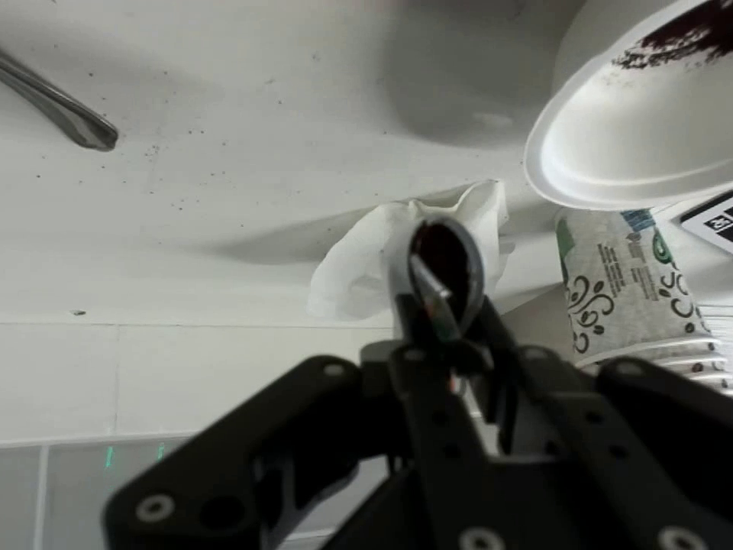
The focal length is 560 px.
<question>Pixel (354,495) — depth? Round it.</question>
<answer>57 cm</answer>
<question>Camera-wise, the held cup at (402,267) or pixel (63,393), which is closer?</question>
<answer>the held cup at (402,267)</answer>
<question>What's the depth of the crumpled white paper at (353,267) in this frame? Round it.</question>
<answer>40 cm</answer>
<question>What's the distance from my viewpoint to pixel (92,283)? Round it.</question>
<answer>43 cm</answer>
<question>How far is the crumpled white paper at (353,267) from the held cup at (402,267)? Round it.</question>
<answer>24 cm</answer>
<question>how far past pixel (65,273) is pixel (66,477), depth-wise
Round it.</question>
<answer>6 cm</answer>
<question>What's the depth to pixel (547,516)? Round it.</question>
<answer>8 cm</answer>
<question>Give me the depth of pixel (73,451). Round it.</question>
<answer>47 cm</answer>
